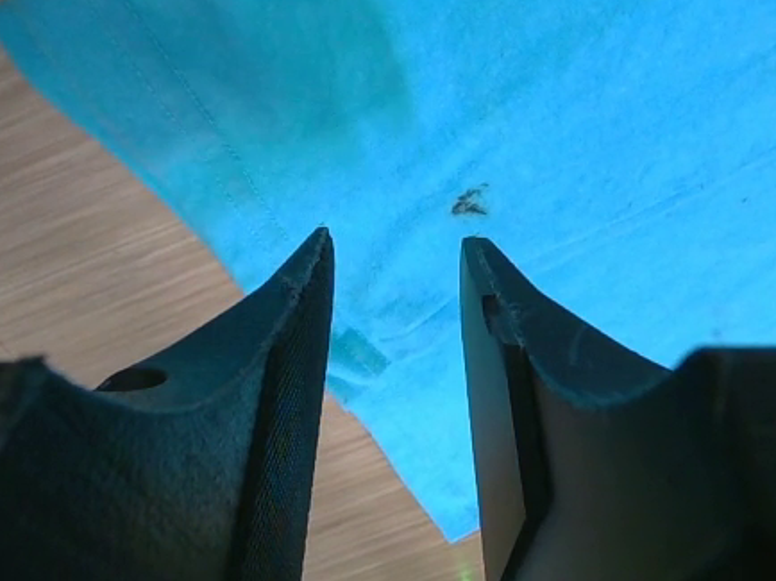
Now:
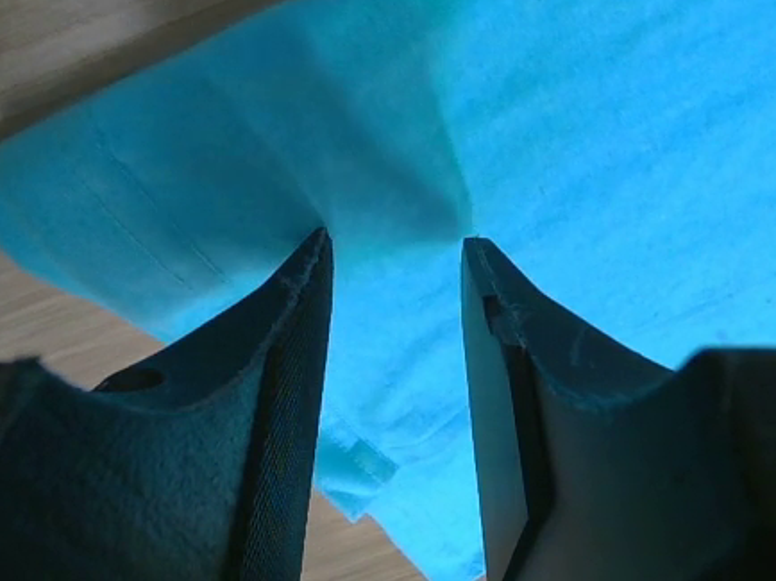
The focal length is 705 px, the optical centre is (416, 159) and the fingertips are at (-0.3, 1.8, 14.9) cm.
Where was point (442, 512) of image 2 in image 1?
[440, 437]
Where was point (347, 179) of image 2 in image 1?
[320, 29]
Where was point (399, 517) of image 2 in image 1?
[399, 439]
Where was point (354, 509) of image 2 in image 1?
[345, 396]
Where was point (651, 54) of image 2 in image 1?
out of view
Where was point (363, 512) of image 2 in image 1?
[355, 406]
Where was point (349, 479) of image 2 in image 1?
[340, 364]
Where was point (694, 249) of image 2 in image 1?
[658, 129]
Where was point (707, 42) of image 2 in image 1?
out of view
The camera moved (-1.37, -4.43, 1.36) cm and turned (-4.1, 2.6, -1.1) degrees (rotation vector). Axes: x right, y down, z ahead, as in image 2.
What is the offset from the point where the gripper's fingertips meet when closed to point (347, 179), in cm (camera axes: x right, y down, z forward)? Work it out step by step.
Match in image 1: (320, 29)
Lens distortion: small
With the camera's turn undone = (320, 29) rotated by (4.1, -2.6, 1.1) degrees = (288, -27)
Shift in y = -27 − 179 = -206 px
Pixels from centre = -27 − 159 = -186 px
Depth = (focal length × move down − pixels from centre × move ahead) ÷ shift = (705 × (-4.43) − (-186) × 1.36) ÷ (-206) = (-3123.15 − (-252.96)) ÷ (-206) = -2870.19 ÷ (-206) = 13.9 cm
Right of the camera = (x − centre x) × depth ÷ focal length = (347 − 416) × 13.9 ÷ 705 = -1.4 cm
Down from the camera = (y − centre y) × depth ÷ focal length = (179 − 159) × 13.9 ÷ 705 = 0.4 cm
From the fingertips = (right, down, depth) − fingertips = (-1.4, 0.4, 13.9) − (-0.3, 1.8, 14.9) = (-1.1, -1.4, -1.0) cm
Is that point where the fingertips would close? maybe
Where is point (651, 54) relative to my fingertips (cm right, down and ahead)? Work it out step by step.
Match in image 1: out of view, so can't triangulate
Depth ≈ 13.5 cm
Right of the camera = (x − centre x) × depth ÷ focal length = (651 − 416) × 13.5 ÷ 705 = 4.5 cm
Down from the camera = (y − centre y) × depth ÷ focal length = (54 − 159) × 13.5 ÷ 705 = -2.0 cm
From the fingertips = (right, down, depth) − fingertips = (4.5, -2.0, 13.5) − (-0.3, 1.8, 14.9) = (4.8, -3.8, -1.4) cm
Is that point where the fingertips would close? no
